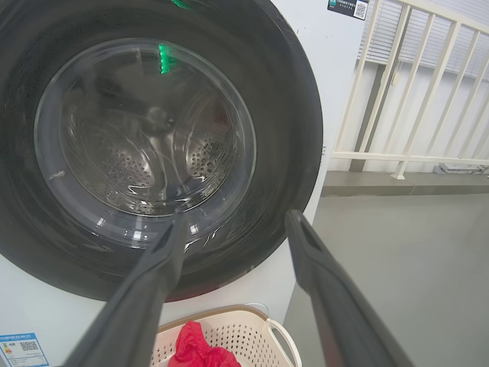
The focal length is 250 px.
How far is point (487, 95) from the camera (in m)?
1.55
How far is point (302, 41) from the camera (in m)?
0.33
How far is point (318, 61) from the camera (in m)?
0.34
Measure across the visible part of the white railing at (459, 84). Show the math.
Physical size ≈ 84.3 cm
Edge pixels: (438, 163), (476, 21)
Apparent size = √((476 - 438)² + (163 - 21)²) = 147 px
